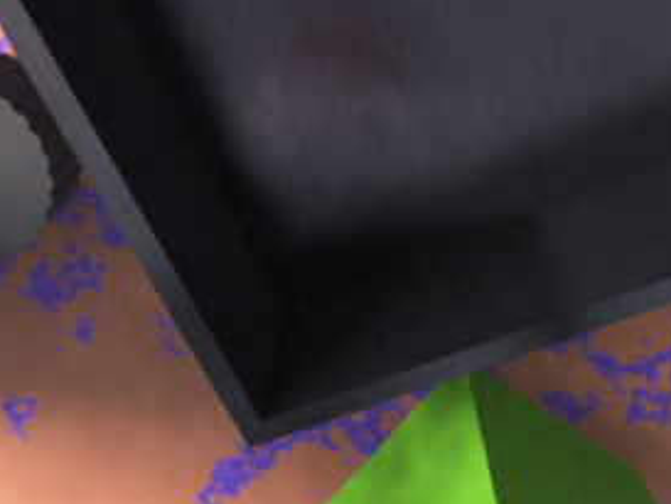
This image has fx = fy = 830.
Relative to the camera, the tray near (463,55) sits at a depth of 0.17 m.
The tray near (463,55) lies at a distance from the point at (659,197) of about 0.05 m.
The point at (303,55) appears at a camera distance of 0.17 m.
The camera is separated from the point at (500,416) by 0.19 m.
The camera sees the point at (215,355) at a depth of 0.15 m.
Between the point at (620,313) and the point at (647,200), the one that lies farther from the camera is the point at (647,200).
